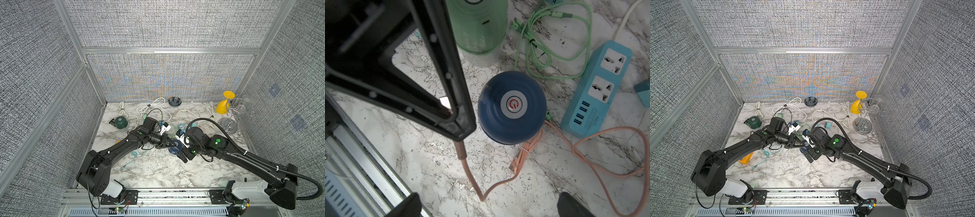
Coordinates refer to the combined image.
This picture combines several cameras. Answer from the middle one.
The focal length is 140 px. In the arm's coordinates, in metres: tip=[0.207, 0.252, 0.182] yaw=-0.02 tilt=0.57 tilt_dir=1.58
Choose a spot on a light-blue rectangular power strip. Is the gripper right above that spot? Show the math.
Light-blue rectangular power strip: at (598, 91)
Going straight down, the gripper lands at: (492, 161)
Offset right in the picture ≈ 0.180 m
Offset up in the picture ≈ 0.116 m
Picture right, in the arm's axes = (cos(yaw), sin(yaw)) = (cos(-0.02), sin(-0.02)) = (1.000, -0.020)
Picture up, in the arm's axes = (-sin(yaw), cos(yaw)) = (0.020, 1.000)
Move = offset right × picture right + offset up × picture up = 0.180 × (1.000, -0.020) + 0.116 × (0.020, 1.000) = (0.182, 0.112) m
New position = tip + move = (0.207, 0.252) + (0.182, 0.112) = (0.389, 0.364) m
Length of the move = √(0.182² + 0.112²) = 0.214 m
Lined up (within 0.02 m)? 0.214 ≥ 0.02, so no
